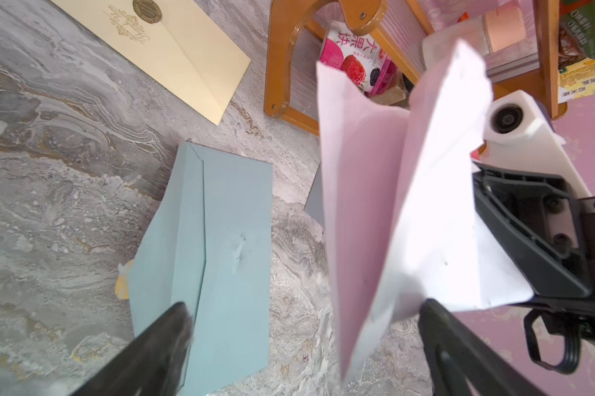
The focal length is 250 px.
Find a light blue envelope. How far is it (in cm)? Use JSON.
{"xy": [204, 253], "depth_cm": 24.9}
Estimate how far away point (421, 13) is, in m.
0.381
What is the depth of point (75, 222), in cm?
18.4
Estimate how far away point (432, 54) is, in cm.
36.1
